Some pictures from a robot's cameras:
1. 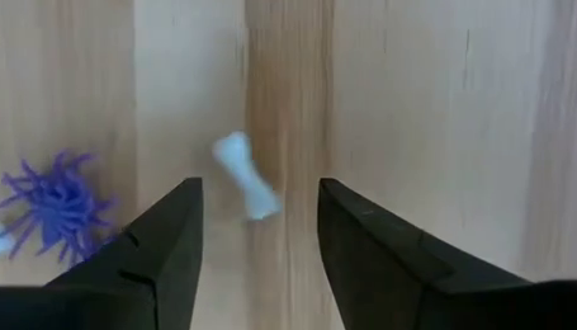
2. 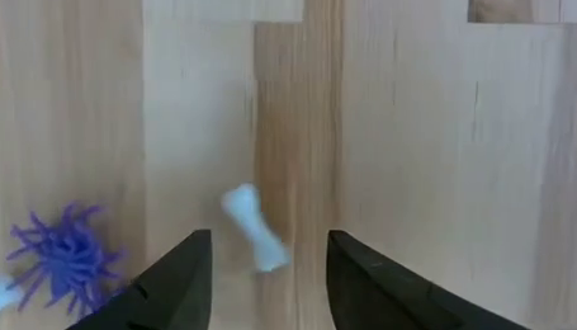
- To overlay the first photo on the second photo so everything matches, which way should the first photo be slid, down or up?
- down
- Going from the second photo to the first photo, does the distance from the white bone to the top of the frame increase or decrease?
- decrease
